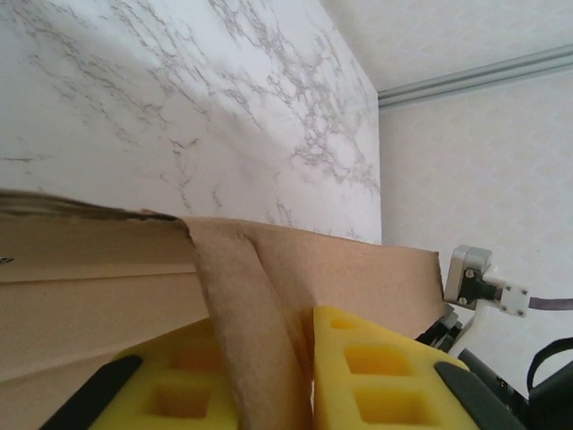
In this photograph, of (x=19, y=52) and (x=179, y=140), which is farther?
(x=179, y=140)

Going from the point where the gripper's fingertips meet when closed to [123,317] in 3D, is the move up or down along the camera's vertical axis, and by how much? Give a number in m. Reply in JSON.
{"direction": "down", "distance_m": 0.029}

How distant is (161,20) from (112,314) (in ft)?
0.69

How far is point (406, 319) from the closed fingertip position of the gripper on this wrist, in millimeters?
122

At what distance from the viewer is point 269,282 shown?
0.267ft

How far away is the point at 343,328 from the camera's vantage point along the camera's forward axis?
7.9 centimetres

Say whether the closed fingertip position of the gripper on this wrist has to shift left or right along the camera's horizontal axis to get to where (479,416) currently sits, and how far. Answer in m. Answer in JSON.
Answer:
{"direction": "right", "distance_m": 0.027}

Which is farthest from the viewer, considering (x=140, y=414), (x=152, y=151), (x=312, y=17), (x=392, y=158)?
(x=392, y=158)

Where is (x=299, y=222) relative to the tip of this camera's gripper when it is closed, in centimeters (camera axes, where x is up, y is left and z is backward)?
(1.9, -1.6, -32.8)

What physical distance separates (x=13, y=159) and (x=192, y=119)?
13.3cm

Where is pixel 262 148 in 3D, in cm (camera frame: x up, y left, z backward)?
(6.8, 2.3, -36.5)

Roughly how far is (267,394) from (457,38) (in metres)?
0.75

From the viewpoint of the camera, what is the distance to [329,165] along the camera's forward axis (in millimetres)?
517

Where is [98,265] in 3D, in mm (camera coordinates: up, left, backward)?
(-28, 101, -187)

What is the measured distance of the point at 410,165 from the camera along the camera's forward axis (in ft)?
2.59

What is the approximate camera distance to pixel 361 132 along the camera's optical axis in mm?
665

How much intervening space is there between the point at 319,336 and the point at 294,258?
0.093ft

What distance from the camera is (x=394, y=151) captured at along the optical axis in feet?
2.67

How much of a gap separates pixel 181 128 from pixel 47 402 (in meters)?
0.19

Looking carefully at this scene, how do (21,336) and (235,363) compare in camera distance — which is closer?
(235,363)

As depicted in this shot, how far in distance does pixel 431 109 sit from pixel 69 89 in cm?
76.5

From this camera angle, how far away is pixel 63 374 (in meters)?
0.17

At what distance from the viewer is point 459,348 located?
0.26m

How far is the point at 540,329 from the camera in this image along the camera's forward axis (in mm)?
619

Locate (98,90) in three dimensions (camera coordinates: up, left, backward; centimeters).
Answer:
(7.5, 11.4, -21.2)

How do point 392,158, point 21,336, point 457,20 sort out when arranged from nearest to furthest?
point 21,336
point 457,20
point 392,158

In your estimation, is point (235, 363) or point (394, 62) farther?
point (394, 62)
